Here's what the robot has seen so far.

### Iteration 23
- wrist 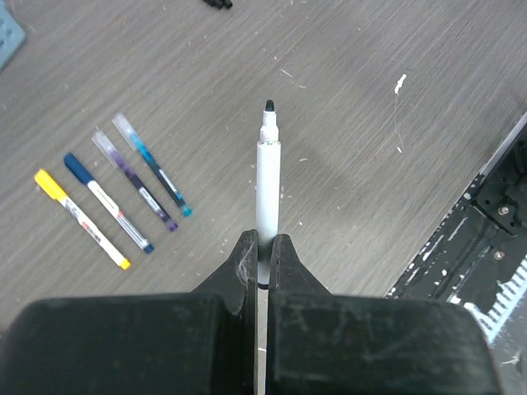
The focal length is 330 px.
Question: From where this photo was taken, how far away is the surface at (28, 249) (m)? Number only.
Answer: 0.345

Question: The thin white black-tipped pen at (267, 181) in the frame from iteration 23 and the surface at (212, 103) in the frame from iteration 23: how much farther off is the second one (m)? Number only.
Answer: 0.269

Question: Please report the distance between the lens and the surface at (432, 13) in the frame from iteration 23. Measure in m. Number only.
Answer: 0.457


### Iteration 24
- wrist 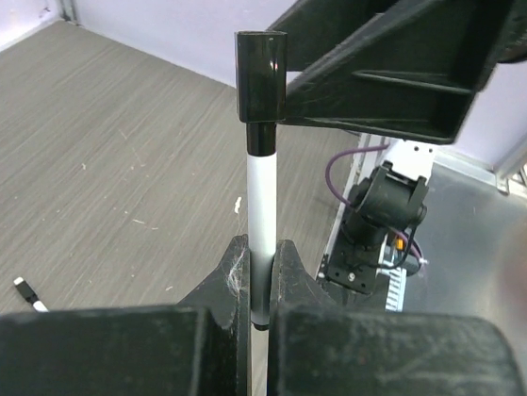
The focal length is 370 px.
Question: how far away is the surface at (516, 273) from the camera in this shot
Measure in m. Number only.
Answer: 0.601

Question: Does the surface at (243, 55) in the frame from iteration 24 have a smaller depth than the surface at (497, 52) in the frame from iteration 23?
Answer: yes

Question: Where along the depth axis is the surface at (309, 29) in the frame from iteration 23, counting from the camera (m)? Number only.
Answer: 0.430


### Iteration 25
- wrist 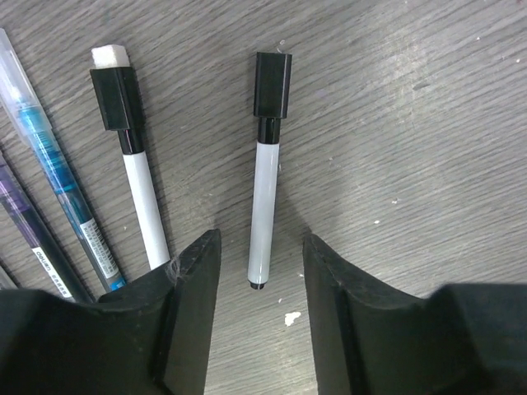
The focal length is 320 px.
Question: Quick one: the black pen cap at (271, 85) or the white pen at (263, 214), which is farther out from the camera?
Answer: white pen

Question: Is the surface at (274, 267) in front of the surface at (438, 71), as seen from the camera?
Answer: no

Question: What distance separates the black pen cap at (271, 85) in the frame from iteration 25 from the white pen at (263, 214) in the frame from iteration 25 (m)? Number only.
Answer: 0.053

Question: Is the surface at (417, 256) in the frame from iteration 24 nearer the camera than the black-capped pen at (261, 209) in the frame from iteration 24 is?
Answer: no

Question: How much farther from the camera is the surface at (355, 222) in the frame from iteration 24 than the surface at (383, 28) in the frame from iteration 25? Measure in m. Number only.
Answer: 0.426

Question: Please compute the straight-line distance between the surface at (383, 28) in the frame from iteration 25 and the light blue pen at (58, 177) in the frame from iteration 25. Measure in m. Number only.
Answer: 0.144

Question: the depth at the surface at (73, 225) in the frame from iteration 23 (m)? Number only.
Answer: 0.354

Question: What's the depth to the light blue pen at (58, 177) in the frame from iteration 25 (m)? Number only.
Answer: 0.137

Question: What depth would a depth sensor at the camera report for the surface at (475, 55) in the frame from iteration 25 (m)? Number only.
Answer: 0.119

